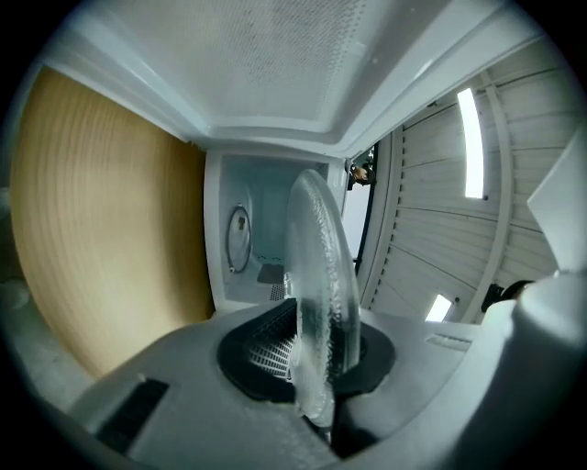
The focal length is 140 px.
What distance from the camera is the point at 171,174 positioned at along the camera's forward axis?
143 millimetres

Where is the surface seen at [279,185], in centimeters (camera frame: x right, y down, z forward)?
(-5.3, -16.6, 45.8)

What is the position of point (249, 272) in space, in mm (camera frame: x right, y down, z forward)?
(-136, 112, 391)

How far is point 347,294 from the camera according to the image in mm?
73

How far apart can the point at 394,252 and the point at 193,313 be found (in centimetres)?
281.1

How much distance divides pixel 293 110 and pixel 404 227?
8.770ft

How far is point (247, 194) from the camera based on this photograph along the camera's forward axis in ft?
1.225

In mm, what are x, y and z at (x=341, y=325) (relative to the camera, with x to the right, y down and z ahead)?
(27, 52, 69)

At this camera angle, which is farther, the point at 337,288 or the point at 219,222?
the point at 219,222

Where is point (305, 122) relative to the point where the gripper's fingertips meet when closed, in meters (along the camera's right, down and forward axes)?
(0.003, -0.166, 0.007)

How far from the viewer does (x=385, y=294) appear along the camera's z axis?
221.6cm

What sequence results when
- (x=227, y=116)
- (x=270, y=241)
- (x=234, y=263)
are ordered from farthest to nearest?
(x=270, y=241) → (x=234, y=263) → (x=227, y=116)

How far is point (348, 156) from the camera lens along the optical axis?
0.174 m

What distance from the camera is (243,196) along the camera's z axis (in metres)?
0.349

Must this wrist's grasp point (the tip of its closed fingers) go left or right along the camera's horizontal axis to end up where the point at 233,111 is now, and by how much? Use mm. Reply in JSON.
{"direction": "left", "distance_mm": 66}

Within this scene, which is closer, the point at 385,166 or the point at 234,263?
the point at 234,263

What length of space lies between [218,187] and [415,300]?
2.562 m

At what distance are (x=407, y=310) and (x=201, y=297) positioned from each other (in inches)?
103.10

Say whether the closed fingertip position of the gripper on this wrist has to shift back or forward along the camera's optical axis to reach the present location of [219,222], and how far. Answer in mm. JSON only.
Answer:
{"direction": "forward", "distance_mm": 117}

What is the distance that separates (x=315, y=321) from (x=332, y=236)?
0.204 ft

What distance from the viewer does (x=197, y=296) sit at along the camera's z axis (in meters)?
0.223

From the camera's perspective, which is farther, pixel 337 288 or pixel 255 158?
pixel 255 158

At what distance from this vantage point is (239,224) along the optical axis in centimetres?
34.9

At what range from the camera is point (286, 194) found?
0.473 metres

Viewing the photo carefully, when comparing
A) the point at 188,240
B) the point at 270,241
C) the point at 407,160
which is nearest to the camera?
the point at 188,240

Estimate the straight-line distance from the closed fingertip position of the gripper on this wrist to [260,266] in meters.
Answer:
0.355

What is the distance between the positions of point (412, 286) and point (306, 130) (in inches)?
99.78
